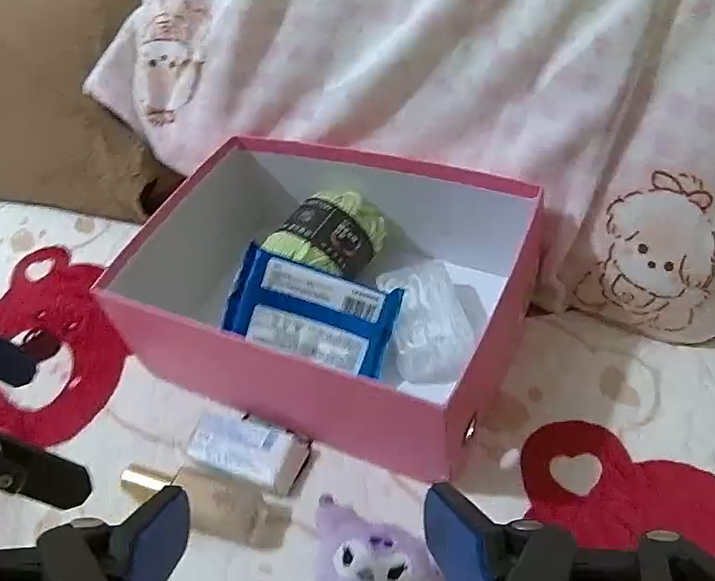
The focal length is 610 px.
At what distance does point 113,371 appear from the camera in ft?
1.672

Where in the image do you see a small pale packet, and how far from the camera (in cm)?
(241, 446), 42.1 cm

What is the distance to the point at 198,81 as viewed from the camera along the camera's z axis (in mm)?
544

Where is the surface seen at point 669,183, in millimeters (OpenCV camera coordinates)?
(225, -81, 400)

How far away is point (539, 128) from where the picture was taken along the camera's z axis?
43.7cm

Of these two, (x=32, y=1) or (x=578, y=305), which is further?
(x=32, y=1)

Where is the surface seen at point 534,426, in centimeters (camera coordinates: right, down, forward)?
(12.7, 9.4, 41.9)

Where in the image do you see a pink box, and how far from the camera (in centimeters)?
[280,377], 38.4 centimeters

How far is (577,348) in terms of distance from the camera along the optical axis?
0.462 m

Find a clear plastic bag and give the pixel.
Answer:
[426,314]

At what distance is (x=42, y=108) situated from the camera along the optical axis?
0.655m

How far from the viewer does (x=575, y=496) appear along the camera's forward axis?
0.374 metres

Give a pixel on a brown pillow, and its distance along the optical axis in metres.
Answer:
[23, 84], 0.663 metres

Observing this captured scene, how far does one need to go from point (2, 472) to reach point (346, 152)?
39.1 centimetres

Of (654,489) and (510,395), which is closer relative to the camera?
(654,489)

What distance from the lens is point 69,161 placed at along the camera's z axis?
64.7cm

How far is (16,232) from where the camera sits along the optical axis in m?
0.680

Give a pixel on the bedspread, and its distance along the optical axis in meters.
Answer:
(635,500), 0.364 meters

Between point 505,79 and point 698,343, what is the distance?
258 millimetres

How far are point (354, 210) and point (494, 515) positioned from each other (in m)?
0.263

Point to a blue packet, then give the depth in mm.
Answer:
[313,312], 456 mm

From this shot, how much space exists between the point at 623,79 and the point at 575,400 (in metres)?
0.234

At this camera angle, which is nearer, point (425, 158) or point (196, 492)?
point (196, 492)
